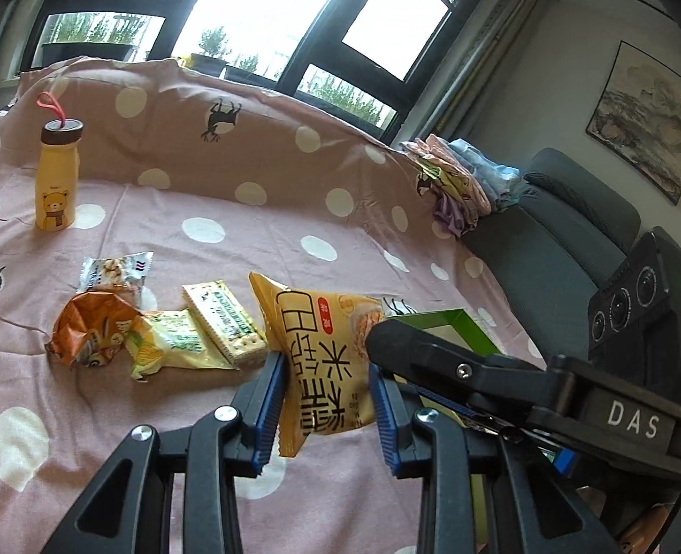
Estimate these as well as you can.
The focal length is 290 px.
* **the bed @ (182, 177) camera range:** 46.3 cm.
* **the yellow snack packet @ (328, 356) camera range:** 10.8 cm.
* **the spot at pixel (386, 107) camera range:** 135.9 cm.
* **the spot at pixel (427, 152) camera range:** 82.0 cm.
* **the spot at pixel (504, 72) camera range:** 107.9 cm.
